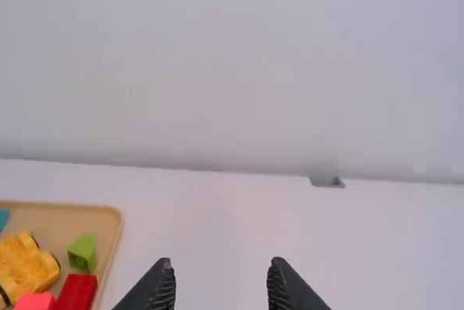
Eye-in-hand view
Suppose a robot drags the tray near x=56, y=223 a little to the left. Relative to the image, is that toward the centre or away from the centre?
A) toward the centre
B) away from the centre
B
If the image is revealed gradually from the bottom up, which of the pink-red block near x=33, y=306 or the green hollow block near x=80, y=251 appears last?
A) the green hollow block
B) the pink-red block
A
